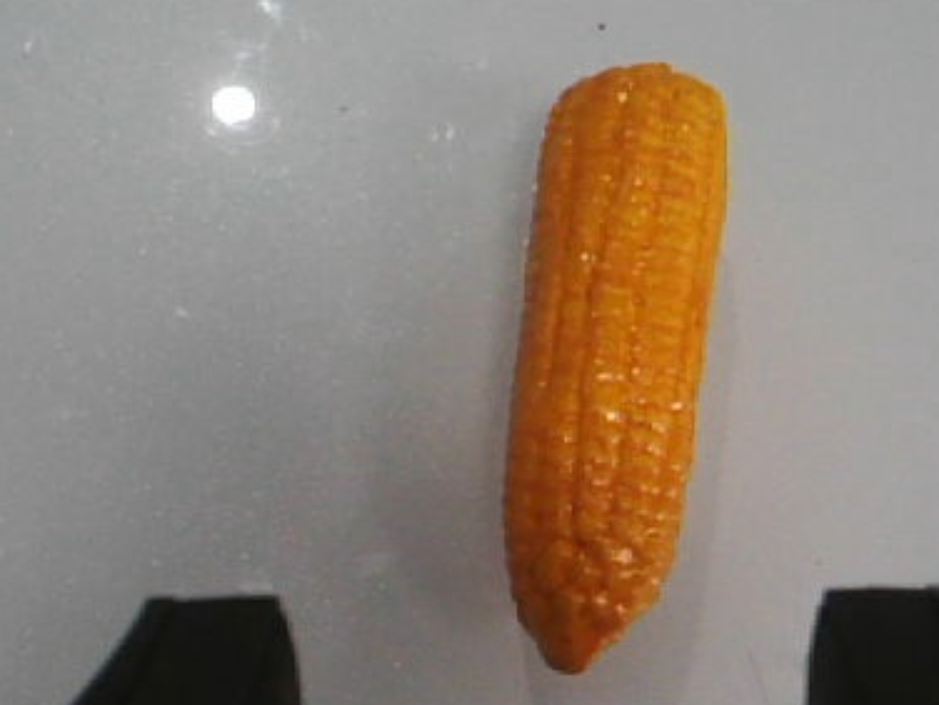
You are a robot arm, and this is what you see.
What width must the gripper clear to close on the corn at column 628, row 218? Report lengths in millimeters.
That'd be about 38 mm.
